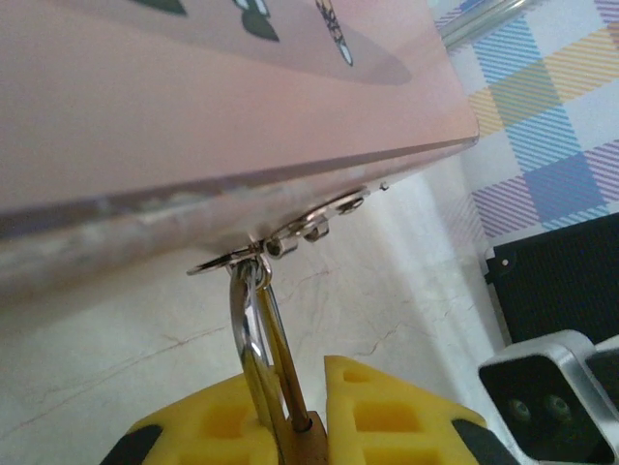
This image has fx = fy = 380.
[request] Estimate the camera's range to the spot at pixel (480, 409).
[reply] 32.4 centimeters.
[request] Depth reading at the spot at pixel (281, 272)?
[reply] 17.0 centimeters.
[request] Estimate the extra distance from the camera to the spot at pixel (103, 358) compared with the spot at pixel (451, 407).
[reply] 3.4 centimeters.
